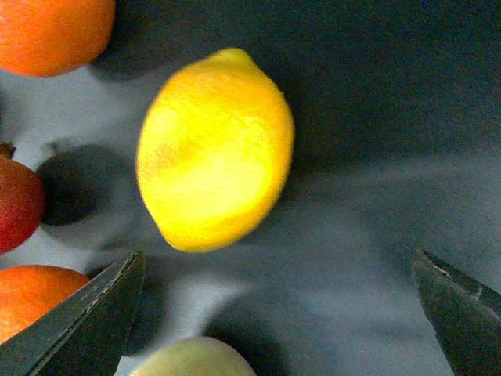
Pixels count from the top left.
- Who is nearer to the camera, the red apple or the lemon?
- the lemon
- Planning a pinch grasp on the lemon: how wide is it?
- roughly 2.8 inches
- Any idea how far the red apple at column 16, row 200 is from the lemon at column 215, row 149?
- roughly 5.9 inches
